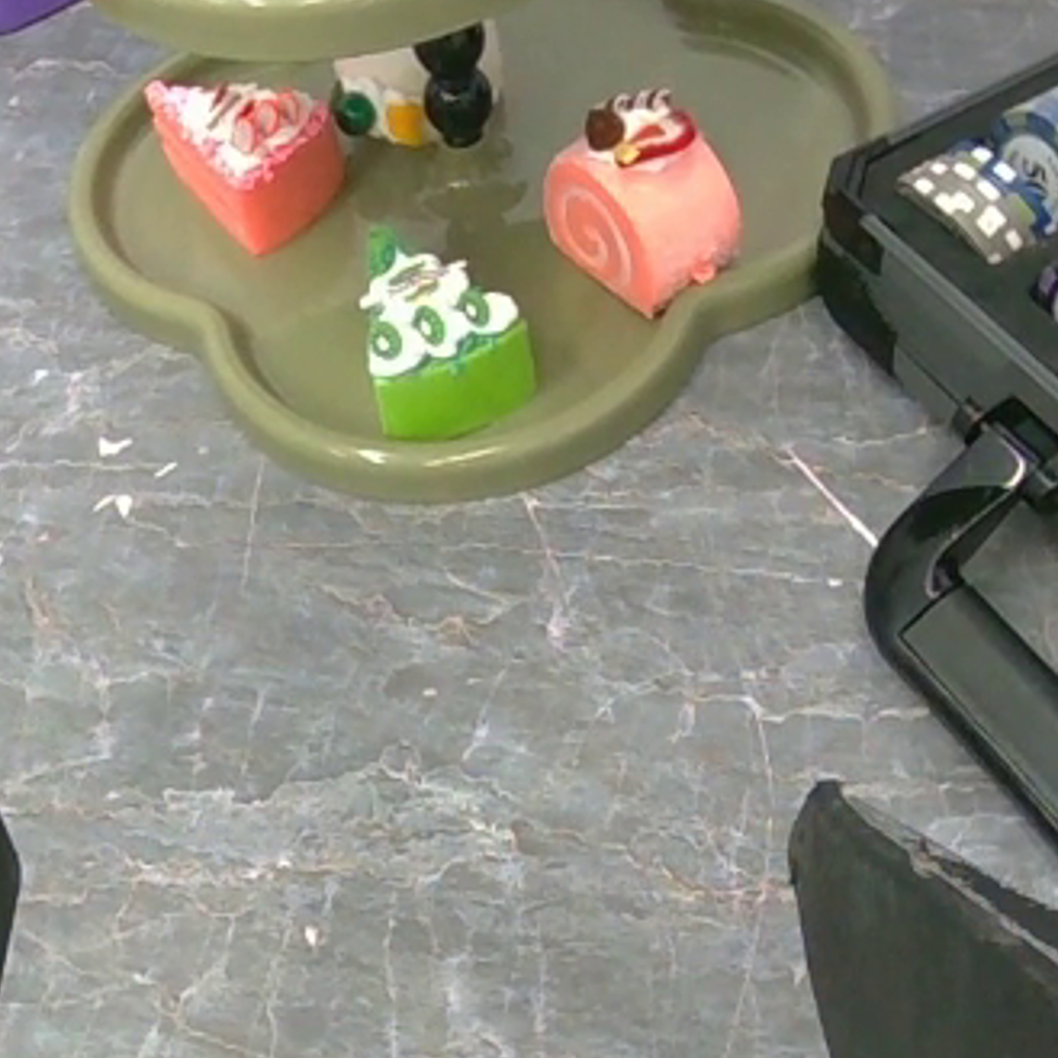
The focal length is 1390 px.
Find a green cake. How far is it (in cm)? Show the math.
Pixel: (445, 329)
Edges: (439, 258), (459, 437)
Span in pixels = √((459 - 439)² + (437 - 258)²) = 180 px
Actual span ≈ 5.3 cm
Depth = focal length × actual span / span in pixels = 1390 × 5.3 / 180 = 40.9 cm
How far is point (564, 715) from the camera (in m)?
0.371
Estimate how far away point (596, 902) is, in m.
0.343
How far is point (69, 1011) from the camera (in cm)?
34.9
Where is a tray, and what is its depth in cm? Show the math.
Pixel: (776, 78)
Edges: (162, 339), (892, 123)
Span in pixels = √((892 - 162)² + (339 - 123)²) = 761 px
Actual span ≈ 24.6 cm
Depth = focal length × actual span / span in pixels = 1390 × 24.6 / 761 = 44.9 cm
